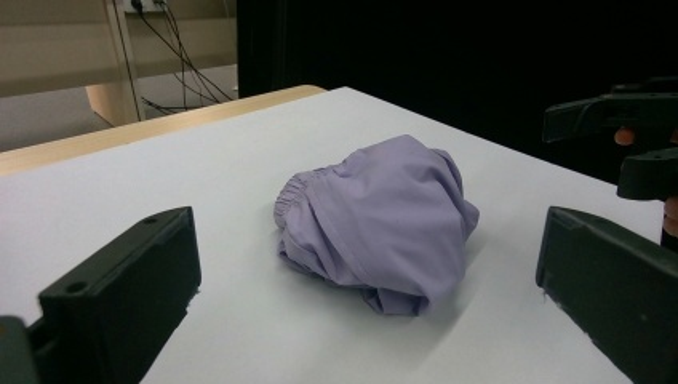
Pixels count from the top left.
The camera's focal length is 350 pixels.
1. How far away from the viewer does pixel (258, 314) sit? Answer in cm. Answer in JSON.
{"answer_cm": 24.2}
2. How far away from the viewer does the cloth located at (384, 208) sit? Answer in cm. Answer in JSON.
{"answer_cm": 22.7}
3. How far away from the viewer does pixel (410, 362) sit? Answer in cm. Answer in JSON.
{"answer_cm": 22.5}
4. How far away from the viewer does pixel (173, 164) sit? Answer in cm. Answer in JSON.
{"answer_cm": 38.6}
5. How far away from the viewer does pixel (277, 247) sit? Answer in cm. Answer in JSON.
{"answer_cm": 27.3}
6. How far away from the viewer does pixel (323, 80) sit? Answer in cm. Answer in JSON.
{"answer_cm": 129.8}
